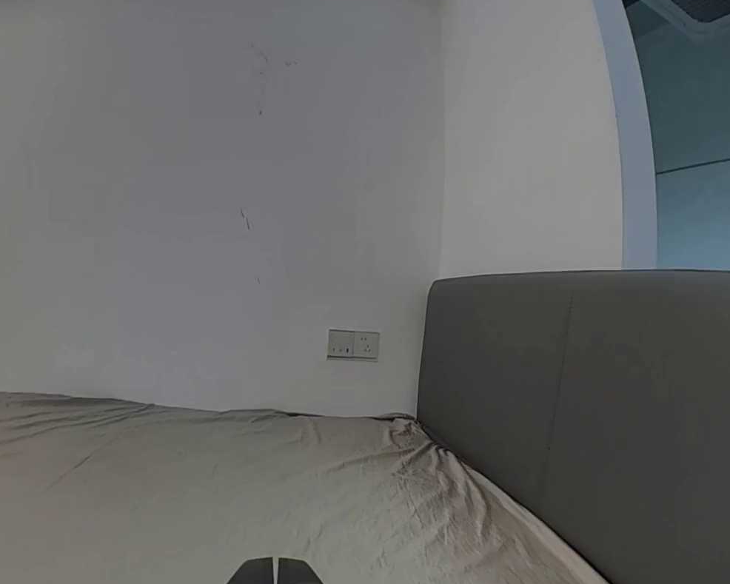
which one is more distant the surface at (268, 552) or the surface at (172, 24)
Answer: The surface at (172, 24).
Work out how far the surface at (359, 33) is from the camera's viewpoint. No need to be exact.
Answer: 1.5 m.
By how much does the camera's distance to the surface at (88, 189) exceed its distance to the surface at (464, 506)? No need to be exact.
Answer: 0.4 m.
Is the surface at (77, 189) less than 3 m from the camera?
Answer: Yes.
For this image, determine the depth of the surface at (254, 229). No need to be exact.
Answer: 1.3 m.
